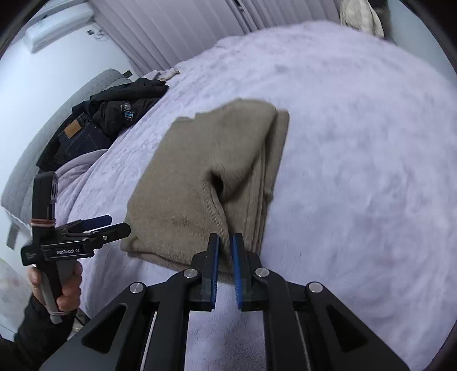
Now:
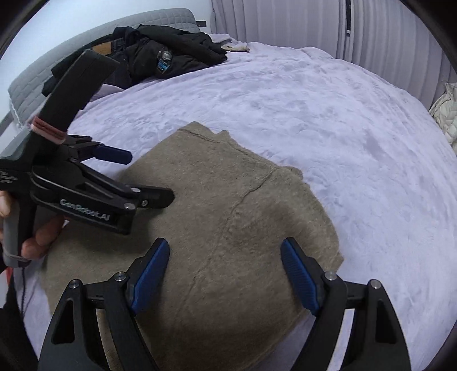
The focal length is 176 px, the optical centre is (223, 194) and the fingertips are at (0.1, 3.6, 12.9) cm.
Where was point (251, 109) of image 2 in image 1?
[206, 99]
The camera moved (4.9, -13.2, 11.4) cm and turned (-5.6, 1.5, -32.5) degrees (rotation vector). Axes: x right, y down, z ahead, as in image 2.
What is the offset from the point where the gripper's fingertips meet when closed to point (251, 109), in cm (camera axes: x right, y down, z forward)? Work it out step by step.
In image 1: (206, 99)
Lens distortion: too large to triangulate
Depth by eye: about 27.5 cm
Right of the camera: about 4.8 cm
Down from the camera: about -14.8 cm
From the fingertips = (right, down, depth) - fingertips = (4.8, -14.8, 27.5) - (0.1, 3.6, 12.9) = (4.7, -18.4, 14.6) cm
Would closing now pinch that exact spot? no
